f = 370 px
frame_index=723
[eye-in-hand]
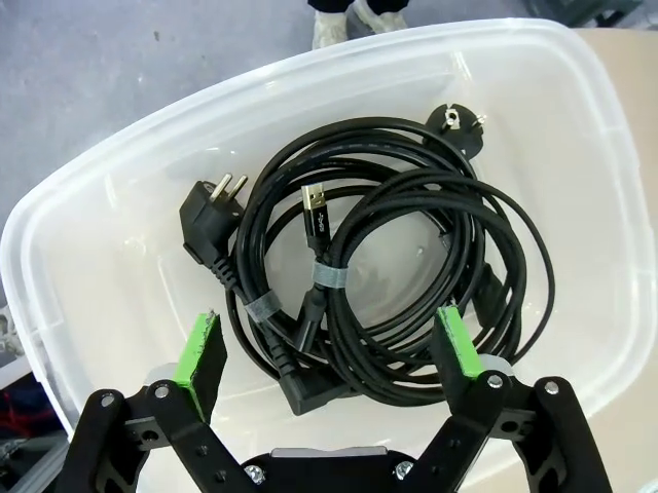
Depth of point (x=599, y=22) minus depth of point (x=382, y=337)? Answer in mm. ~663 millimeters
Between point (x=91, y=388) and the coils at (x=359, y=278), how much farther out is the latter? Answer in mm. ~75 millimeters
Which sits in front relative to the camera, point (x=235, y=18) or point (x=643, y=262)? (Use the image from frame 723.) Point (x=643, y=262)
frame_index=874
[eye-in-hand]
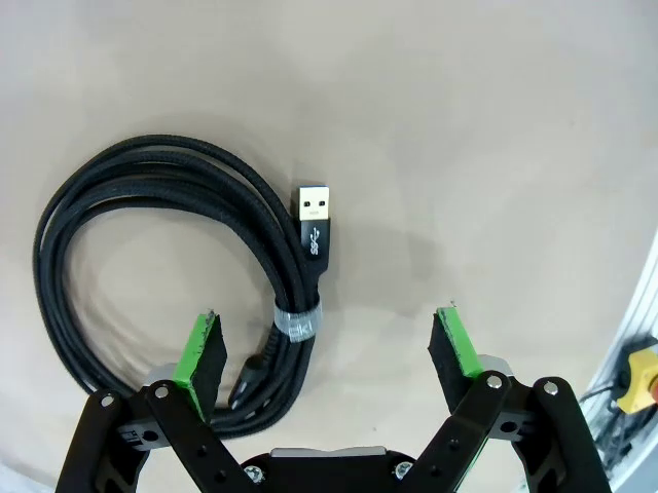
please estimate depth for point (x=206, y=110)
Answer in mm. ~126 millimeters
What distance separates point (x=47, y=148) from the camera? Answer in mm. ~128 millimeters
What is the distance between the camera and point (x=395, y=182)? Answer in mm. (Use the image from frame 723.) ~194 millimeters
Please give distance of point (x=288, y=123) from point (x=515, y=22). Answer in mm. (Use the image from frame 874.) ~98 millimeters
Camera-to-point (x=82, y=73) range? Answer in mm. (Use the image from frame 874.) ~116 millimeters
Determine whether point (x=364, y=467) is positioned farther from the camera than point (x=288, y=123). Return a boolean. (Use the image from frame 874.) False
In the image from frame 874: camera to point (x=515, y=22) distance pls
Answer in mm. ~112 millimeters
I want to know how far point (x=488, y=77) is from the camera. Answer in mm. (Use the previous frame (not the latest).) ~195 millimeters
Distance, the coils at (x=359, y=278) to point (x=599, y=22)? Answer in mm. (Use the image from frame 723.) ~1431 millimeters
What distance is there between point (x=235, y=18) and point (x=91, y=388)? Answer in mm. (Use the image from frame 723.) ~1250 millimeters
